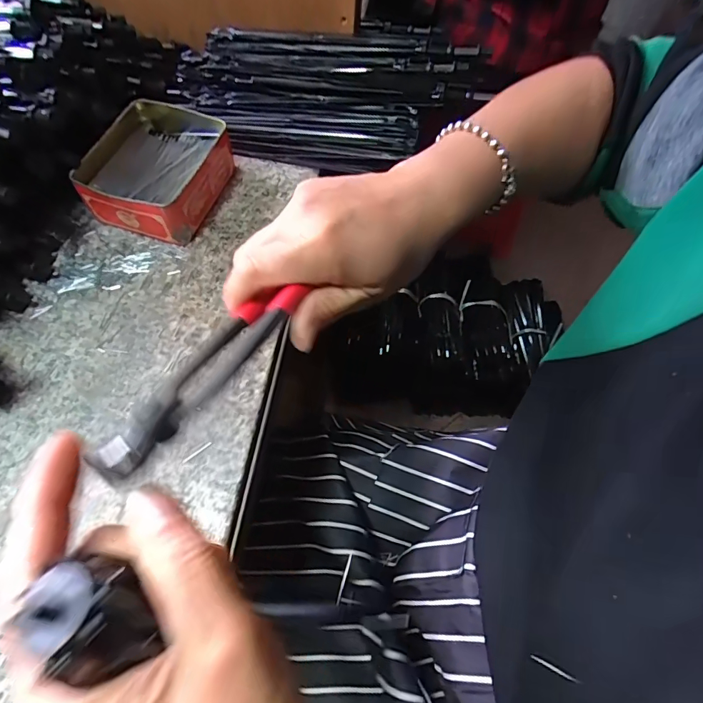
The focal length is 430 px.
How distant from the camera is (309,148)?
0.445m

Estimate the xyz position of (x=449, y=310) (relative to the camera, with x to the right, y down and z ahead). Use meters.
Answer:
(0.236, -0.100, 1.050)

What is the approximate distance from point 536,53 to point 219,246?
31.18 inches

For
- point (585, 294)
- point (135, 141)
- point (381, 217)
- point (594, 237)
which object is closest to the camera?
point (381, 217)

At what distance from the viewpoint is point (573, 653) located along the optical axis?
0.659 ft

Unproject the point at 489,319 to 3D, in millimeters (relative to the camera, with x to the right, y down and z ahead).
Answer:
(349, -80, 1093)

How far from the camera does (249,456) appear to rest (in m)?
0.316

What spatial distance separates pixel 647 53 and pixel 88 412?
1.491ft

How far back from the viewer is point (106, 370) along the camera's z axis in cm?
33.8

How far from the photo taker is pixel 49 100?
321 mm

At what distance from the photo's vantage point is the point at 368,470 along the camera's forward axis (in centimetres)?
45.9

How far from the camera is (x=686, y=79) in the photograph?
0.815 ft

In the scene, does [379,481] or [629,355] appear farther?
[379,481]

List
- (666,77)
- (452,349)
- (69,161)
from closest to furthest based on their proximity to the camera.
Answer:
(666,77), (69,161), (452,349)

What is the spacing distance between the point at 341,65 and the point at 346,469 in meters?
0.422

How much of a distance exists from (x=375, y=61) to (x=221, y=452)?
0.413 m

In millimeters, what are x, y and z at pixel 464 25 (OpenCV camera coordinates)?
(212, -611, 811)

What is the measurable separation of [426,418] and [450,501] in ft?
2.405

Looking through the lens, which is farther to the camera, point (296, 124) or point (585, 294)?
point (585, 294)

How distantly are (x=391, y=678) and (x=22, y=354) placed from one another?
38.6 centimetres

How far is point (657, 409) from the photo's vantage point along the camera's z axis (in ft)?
0.691

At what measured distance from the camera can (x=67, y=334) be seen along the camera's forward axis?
350 millimetres
